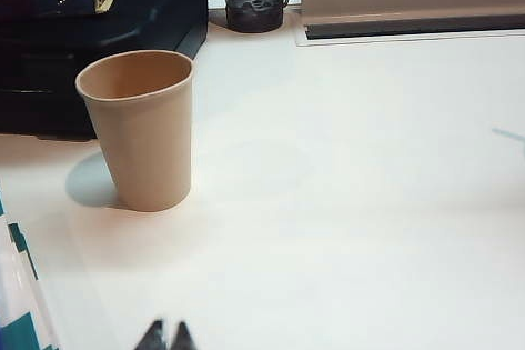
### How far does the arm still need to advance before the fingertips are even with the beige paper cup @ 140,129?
around 20.6 centimetres

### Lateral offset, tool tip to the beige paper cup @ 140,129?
3.9 centimetres to the left

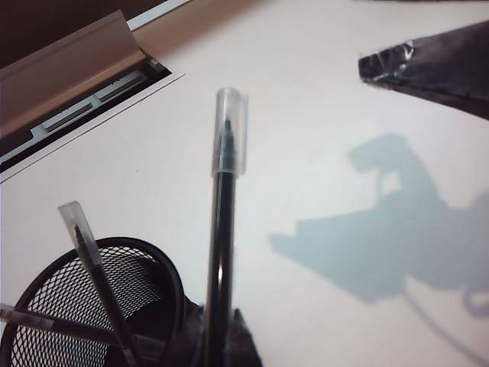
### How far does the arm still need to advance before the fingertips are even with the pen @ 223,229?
around 2.5 centimetres

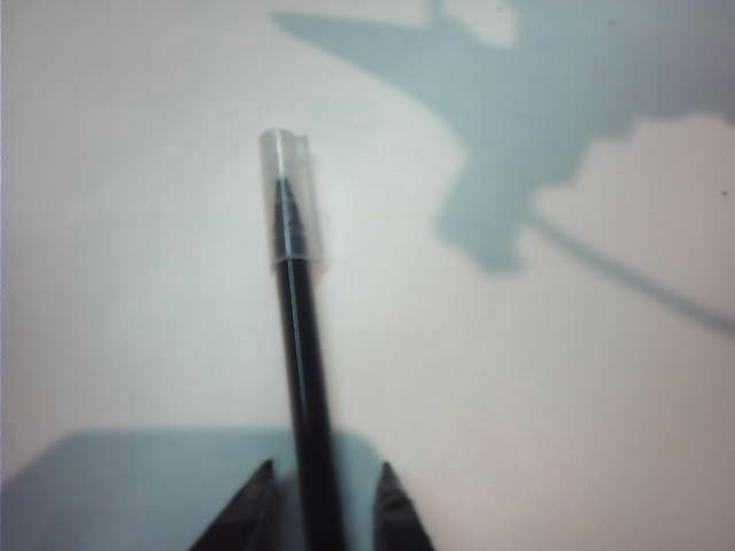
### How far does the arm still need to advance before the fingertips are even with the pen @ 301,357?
around 2.3 centimetres

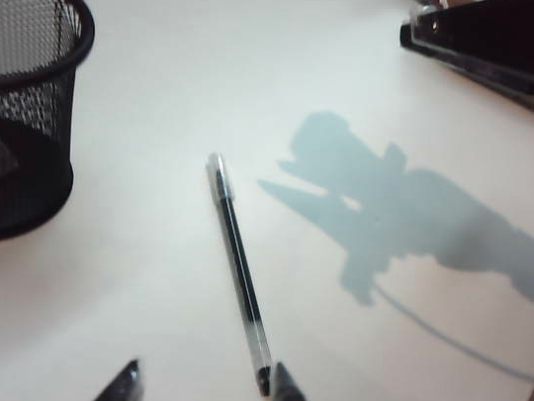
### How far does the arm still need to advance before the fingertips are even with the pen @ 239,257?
around 13.7 centimetres

